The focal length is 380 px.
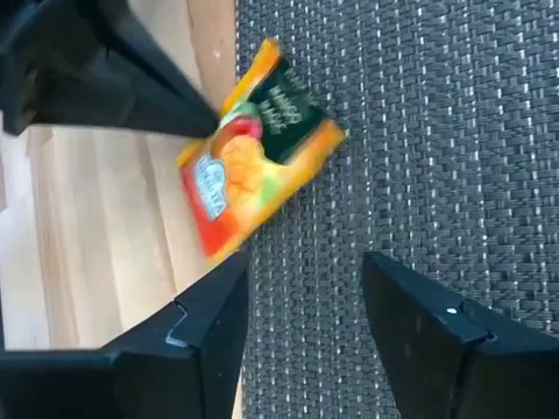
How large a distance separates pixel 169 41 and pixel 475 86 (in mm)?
151

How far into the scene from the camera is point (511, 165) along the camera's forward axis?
112mm

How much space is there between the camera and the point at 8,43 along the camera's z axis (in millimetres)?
113

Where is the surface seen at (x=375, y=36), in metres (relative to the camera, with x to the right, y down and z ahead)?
(0.035, -0.063, 0.137)

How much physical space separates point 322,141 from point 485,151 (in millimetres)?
53

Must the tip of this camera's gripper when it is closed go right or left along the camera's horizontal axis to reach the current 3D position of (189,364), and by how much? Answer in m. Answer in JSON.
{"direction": "left", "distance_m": 0.022}

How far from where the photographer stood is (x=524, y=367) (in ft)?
0.16

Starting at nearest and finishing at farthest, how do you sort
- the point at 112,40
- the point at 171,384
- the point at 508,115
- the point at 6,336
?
1. the point at 171,384
2. the point at 508,115
3. the point at 112,40
4. the point at 6,336

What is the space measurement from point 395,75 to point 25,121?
13.6cm

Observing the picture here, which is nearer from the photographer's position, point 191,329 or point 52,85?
point 191,329

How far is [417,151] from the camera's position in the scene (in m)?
0.13

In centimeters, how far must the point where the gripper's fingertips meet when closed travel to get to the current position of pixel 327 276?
3.2

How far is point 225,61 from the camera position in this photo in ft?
0.57

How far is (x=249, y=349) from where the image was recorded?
0.515ft

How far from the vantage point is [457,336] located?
6.3 centimetres

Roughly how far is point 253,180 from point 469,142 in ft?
0.25

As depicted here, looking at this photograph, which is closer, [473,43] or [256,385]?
[473,43]

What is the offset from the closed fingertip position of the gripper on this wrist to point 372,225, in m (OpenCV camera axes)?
(0.023, -0.012, 0.023)

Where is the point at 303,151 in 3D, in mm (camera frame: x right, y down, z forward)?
(9, -21, 138)

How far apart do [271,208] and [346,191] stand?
2.9 cm

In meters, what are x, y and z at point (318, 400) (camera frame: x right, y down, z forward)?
(0.014, 0.070, 0.139)

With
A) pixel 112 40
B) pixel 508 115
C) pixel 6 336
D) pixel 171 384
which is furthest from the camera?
pixel 6 336

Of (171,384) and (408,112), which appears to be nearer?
(171,384)

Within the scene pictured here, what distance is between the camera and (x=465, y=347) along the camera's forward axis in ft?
0.20

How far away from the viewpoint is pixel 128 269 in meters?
0.20

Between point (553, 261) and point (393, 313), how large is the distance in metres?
0.05

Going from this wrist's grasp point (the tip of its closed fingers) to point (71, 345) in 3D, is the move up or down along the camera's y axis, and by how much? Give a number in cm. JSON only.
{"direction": "down", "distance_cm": 6.4}
